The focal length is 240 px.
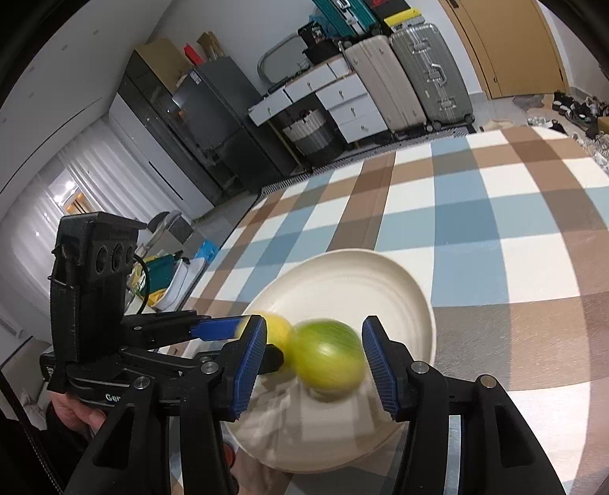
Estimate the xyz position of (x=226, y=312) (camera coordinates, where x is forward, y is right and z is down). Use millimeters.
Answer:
(326, -113, 93)

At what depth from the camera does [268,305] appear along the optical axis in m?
0.255

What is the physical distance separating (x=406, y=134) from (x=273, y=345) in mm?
1761

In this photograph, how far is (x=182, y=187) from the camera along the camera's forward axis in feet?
9.848

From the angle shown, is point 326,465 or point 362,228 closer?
point 326,465

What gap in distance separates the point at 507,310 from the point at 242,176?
2.534 m

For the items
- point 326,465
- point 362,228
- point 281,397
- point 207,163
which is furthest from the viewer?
point 207,163

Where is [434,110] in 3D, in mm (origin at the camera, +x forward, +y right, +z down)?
(1247, 846, -934)

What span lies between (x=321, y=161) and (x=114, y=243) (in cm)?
196.7

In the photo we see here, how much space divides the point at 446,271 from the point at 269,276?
227 mm

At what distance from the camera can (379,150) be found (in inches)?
62.02

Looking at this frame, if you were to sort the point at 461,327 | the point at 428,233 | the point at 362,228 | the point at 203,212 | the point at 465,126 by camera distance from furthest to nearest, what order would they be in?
the point at 203,212
the point at 465,126
the point at 362,228
the point at 428,233
the point at 461,327

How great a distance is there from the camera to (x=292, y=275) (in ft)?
0.841

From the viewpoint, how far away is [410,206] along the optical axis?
0.264 metres

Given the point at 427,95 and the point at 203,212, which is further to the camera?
the point at 203,212

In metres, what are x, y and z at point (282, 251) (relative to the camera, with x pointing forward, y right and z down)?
(0.358, -0.033, 0.006)

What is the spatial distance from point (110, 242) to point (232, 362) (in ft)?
0.367

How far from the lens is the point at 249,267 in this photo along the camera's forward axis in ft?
1.252

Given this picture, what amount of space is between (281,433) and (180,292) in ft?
2.501

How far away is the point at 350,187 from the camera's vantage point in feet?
1.261

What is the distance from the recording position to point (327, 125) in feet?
5.902

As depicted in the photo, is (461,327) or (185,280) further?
(185,280)

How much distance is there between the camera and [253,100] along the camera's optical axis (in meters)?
2.013
